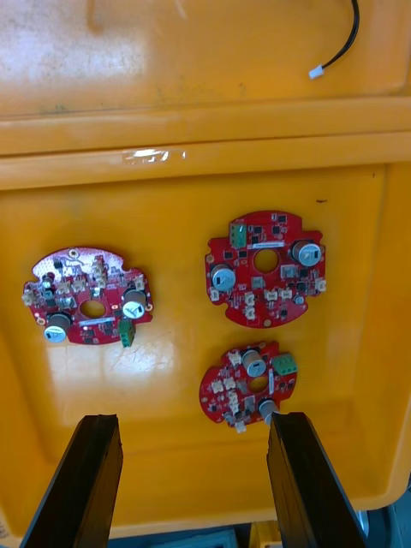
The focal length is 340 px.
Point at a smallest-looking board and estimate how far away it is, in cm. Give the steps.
Position in the image: (247, 384)
Opposite edges: (214, 422), (278, 348)
Apparent size = sqrt((278 - 214)**2 + (422 - 348)**2) = 98 px
Actual size ~ 9.1 cm
Distance = focal length * actual size / apparent size = 340 * 9.1 / 98 = 31.6 cm
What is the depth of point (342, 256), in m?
0.264
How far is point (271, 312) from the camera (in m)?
0.263
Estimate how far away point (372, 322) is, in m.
0.279
